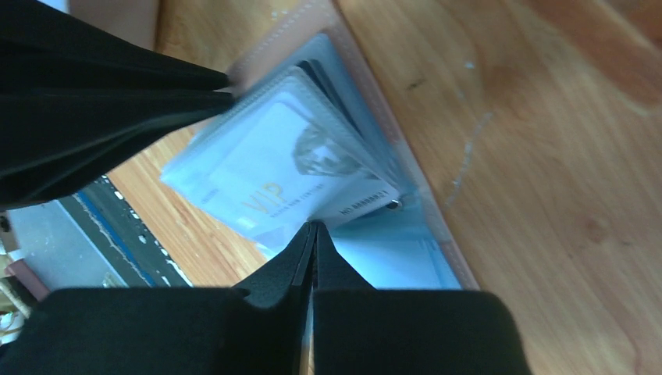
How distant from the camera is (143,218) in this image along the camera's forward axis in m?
0.26

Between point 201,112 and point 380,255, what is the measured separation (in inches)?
3.60

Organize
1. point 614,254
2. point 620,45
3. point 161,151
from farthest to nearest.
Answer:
point 161,151 → point 614,254 → point 620,45

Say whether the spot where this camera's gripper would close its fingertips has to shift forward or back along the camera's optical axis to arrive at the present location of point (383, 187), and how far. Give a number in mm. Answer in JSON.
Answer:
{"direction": "back", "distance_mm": 27}

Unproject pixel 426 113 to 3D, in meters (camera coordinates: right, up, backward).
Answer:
(0.033, 0.024, -0.113)

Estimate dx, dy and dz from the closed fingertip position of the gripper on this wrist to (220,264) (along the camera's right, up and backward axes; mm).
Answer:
(-69, -35, -84)

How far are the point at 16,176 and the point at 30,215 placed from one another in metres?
0.43

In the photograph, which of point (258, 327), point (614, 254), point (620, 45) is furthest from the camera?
point (614, 254)

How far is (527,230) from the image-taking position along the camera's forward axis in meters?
0.11

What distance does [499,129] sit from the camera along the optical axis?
0.340ft

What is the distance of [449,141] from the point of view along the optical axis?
0.11 metres

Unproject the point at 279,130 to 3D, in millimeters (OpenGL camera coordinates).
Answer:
(-17, 19, -119)

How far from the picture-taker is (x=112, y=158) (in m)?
0.13

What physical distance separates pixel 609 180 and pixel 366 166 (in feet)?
0.23

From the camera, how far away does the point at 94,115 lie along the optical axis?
92 mm

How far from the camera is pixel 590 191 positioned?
0.10 metres

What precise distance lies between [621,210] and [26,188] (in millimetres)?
181

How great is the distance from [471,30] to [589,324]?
0.11 m

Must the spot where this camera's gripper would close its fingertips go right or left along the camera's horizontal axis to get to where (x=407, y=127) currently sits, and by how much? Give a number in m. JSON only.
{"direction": "right", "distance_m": 0.034}

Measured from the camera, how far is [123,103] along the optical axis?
0.10 meters

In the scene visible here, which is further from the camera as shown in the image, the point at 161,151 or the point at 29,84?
the point at 161,151

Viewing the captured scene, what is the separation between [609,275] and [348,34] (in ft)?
0.38

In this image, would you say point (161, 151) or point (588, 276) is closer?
point (588, 276)

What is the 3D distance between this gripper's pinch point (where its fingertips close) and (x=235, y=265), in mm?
99

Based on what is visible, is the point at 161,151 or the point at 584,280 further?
the point at 161,151

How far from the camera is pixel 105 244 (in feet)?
1.07

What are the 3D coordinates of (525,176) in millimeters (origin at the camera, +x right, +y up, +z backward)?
(63, 3, -106)
